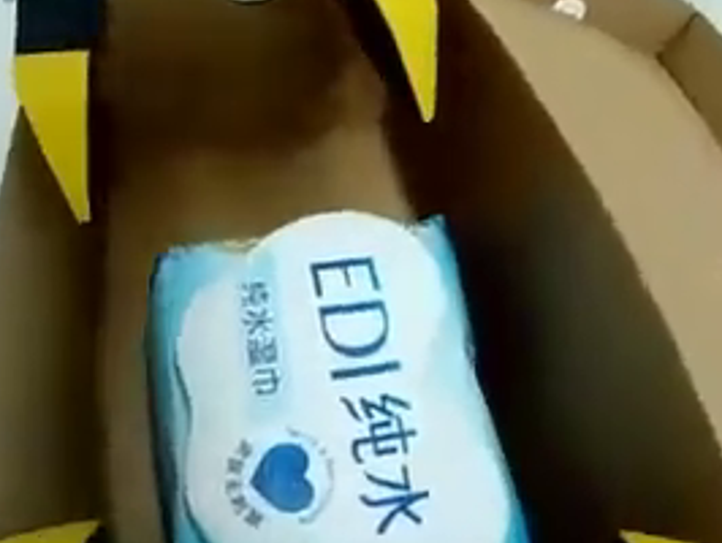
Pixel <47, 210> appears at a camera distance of 15.6 cm.
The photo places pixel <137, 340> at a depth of 20.0 cm.
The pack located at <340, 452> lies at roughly 12.9 cm from the camera.
